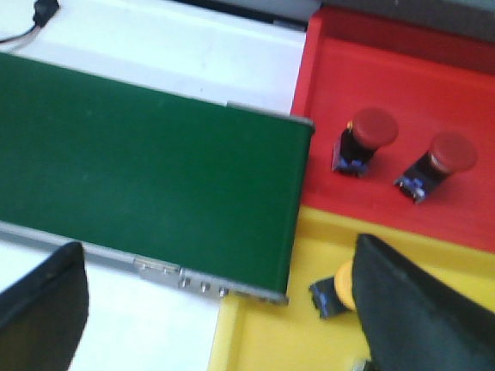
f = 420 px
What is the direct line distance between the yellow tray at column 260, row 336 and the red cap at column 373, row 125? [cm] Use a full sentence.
The direct distance between the yellow tray at column 260, row 336 and the red cap at column 373, row 125 works out to 19.6 cm.

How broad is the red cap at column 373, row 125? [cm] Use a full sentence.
Width-wise, the red cap at column 373, row 125 comes in at 3.8 cm.

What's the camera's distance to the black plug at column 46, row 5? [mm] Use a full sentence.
Measured from the camera, the black plug at column 46, row 5 is 480 mm away.

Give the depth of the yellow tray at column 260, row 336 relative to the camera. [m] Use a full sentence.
The camera is separated from the yellow tray at column 260, row 336 by 0.345 m.

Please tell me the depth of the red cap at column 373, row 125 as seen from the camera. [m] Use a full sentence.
The red cap at column 373, row 125 lies at roughly 0.355 m from the camera.

